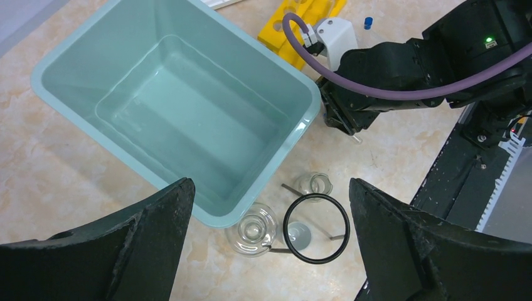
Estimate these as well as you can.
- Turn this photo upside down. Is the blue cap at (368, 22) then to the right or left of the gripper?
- Left.
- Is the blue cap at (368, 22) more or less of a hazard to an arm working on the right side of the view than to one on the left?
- More.
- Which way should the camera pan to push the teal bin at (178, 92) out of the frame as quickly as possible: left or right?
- Right.
